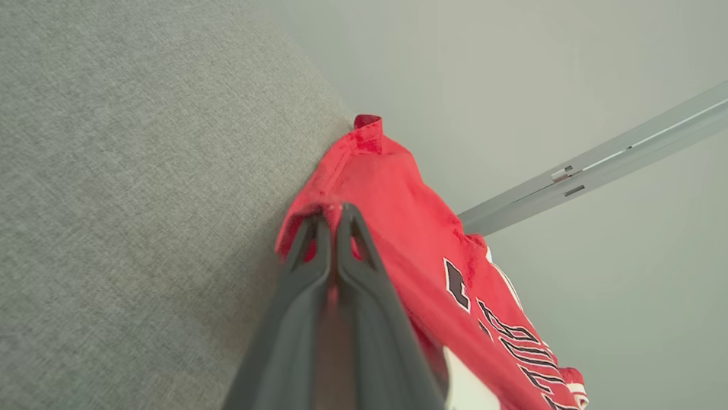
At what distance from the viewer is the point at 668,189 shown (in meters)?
0.695

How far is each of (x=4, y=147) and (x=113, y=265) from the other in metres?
0.056

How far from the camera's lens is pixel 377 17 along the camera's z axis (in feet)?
2.004

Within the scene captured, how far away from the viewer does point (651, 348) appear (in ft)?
2.934

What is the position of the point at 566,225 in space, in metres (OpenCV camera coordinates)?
(0.390, 0.039, 0.768)

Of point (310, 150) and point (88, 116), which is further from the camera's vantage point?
point (310, 150)

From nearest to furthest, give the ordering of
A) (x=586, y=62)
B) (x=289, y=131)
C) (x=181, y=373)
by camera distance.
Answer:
(x=181, y=373) → (x=289, y=131) → (x=586, y=62)

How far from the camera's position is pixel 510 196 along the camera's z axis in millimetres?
754

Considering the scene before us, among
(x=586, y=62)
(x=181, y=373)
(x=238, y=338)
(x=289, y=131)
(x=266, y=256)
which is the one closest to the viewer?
(x=181, y=373)

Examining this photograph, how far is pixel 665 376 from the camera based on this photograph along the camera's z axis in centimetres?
93.1

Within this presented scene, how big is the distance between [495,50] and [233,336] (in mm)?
614

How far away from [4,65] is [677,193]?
89.3cm

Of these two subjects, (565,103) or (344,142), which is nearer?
(344,142)

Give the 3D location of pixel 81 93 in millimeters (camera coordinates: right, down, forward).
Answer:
(-122, -48, 145)

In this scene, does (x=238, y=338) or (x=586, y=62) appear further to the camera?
(x=586, y=62)

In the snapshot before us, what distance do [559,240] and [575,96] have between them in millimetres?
295

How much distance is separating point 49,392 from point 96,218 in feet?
0.196

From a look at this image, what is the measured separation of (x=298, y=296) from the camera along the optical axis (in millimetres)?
73

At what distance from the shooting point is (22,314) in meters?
0.101

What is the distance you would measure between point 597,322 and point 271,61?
3.007 ft

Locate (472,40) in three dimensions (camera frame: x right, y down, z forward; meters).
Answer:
(0.173, -0.264, 0.612)

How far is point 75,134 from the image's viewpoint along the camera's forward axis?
13.6 centimetres

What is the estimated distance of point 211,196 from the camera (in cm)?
17.5
